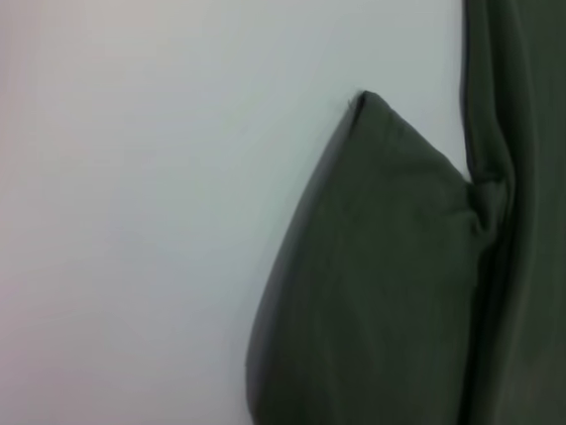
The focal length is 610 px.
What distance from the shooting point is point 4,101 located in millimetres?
153

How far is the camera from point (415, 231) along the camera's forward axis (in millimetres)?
253

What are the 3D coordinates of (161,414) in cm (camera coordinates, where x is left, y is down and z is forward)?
(3.2, 5.4, 16.6)

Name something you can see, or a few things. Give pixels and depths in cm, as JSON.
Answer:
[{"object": "sleeve", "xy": [366, 286], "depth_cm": 22.7}]

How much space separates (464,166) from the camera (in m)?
0.287

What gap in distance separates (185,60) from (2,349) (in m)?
0.099

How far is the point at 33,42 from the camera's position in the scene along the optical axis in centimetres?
16.1

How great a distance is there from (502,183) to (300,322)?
13.8cm

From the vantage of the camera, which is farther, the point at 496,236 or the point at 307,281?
the point at 496,236

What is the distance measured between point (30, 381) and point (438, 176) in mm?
186

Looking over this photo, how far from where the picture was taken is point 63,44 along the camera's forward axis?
166 millimetres

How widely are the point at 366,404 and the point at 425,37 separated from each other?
16.7 cm

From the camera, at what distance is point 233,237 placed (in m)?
0.192

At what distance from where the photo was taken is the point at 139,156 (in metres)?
0.175

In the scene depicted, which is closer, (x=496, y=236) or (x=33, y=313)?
(x=33, y=313)

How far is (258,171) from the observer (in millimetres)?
204

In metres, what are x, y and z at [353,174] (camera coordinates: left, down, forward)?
(-0.027, -0.015, 0.234)

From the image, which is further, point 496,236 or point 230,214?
point 496,236
